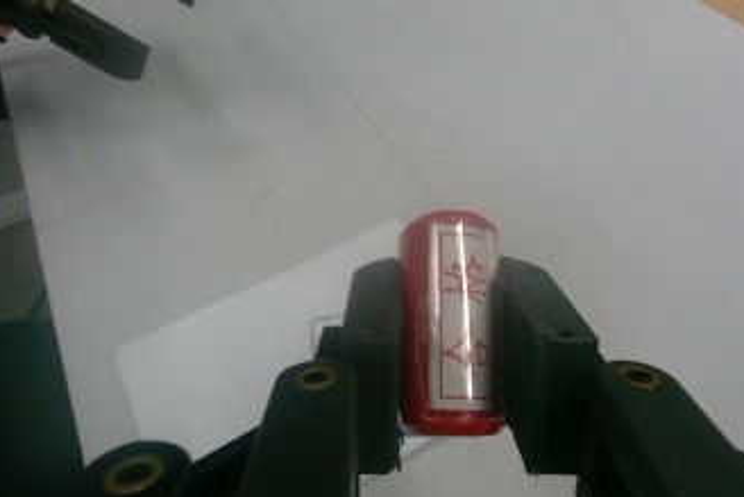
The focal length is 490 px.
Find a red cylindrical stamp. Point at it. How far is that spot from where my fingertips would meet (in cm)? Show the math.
Where the fingertips would meet: pixel (441, 300), depth ≈ 11.2 cm
Red cylindrical stamp: pixel (452, 400), depth ≈ 8.9 cm
Forward = object depth − fingertip depth = 8.9 − 11.2 = -2.3 cm
Right of the fingertips ≈ 0.0 cm
Down from the fingertips ≈ 1.7 cm
Distance = √(forward² + right² + down²) = √((-2.3)² + 0.0² + 1.7²) = 2.9 cm
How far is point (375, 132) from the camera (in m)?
0.307
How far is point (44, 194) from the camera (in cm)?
27.8
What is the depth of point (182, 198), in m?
0.276
